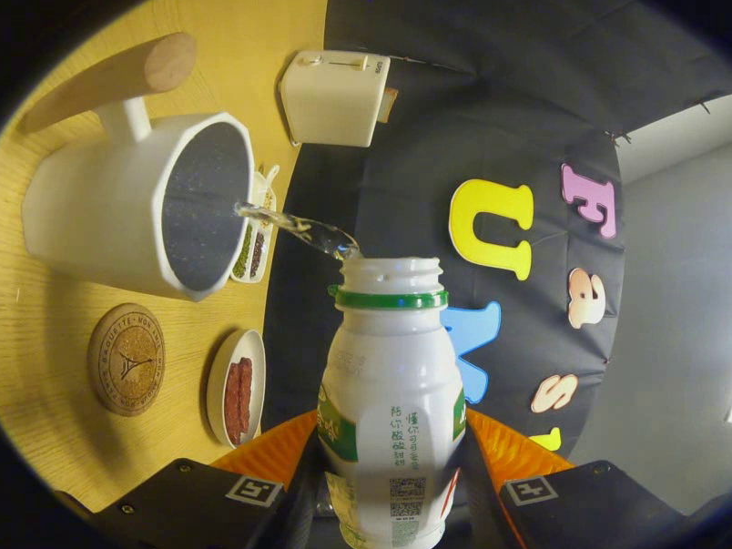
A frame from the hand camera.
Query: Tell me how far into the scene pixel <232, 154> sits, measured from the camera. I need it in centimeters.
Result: 11.7
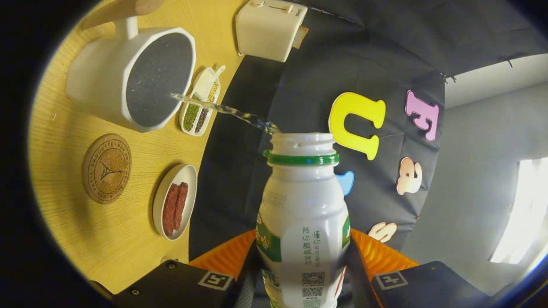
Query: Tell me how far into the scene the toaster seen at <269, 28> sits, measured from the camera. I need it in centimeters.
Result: 35.2
